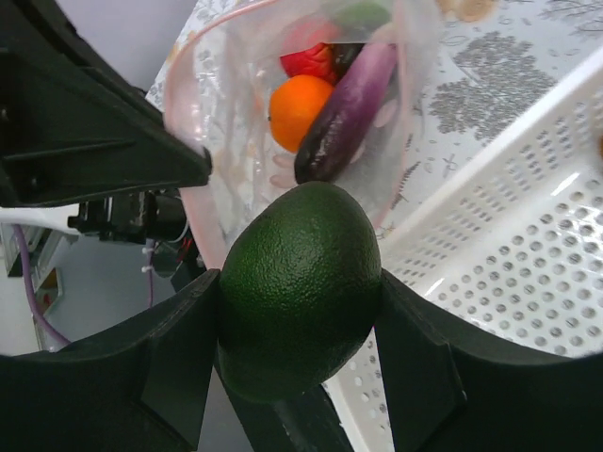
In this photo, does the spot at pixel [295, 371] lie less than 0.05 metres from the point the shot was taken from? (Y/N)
N
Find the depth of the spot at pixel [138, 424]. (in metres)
0.071 metres
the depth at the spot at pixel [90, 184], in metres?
0.168 metres
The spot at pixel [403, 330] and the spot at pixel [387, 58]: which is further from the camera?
the spot at pixel [387, 58]
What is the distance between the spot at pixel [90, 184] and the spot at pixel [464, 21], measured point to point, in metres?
0.329 metres
